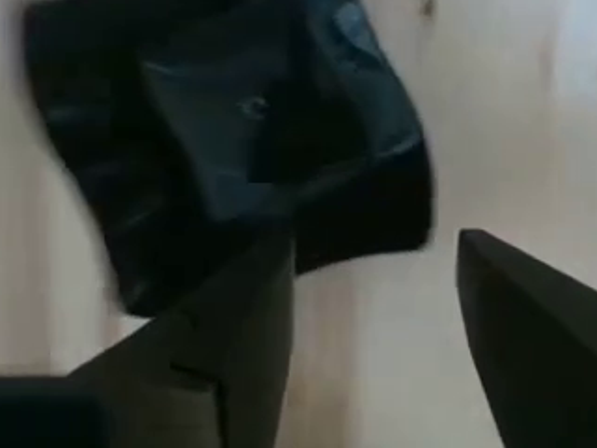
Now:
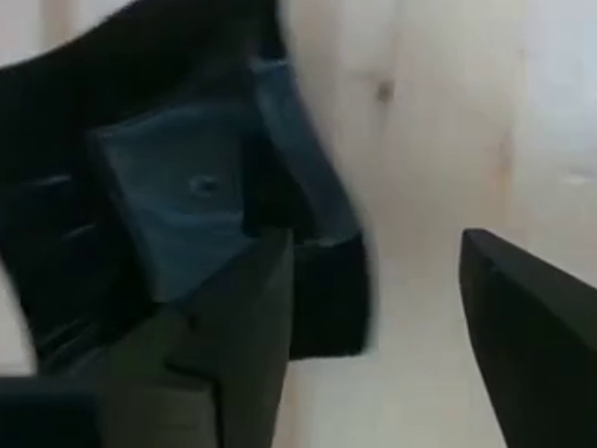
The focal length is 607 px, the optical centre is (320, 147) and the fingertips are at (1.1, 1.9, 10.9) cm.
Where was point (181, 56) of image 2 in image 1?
out of view
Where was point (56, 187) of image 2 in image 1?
[116, 116]
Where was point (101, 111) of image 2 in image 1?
[154, 39]
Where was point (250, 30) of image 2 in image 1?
out of view
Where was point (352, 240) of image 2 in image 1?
[413, 146]
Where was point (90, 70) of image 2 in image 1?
out of view
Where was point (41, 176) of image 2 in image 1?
[102, 104]
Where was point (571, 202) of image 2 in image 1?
out of view
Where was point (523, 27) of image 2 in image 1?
out of view
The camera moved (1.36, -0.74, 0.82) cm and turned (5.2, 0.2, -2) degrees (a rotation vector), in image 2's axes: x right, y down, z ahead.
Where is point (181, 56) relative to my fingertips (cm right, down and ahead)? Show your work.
In image 1: out of view, so can't triangulate
Depth ≈ 14.2 cm
Right of the camera = (x - centre x) * depth / focal length = (181 - 320) * 14.2 / 607 = -3.3 cm
Down from the camera = (y - centre y) * depth / focal length = (56 - 147) * 14.2 / 607 = -2.1 cm
From the fingertips = (right, down, depth) - fingertips = (-3.3, -2.1, 14.2) - (1.1, 1.9, 10.9) = (-4.4, -4.0, 3.3) cm
Between the fingers? no
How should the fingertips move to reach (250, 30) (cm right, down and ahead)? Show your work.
In image 1: out of view, so can't triangulate
Depth ≈ 13.7 cm
Right of the camera = (x - centre x) * depth / focal length = (250 - 320) * 13.7 / 607 = -1.6 cm
Down from the camera = (y - centre y) * depth / focal length = (30 - 147) * 13.7 / 607 = -2.6 cm
From the fingertips = (right, down, depth) - fingertips = (-1.6, -2.6, 13.7) - (1.1, 1.9, 10.9) = (-2.7, -4.5, 2.8) cm
Between the fingers? no
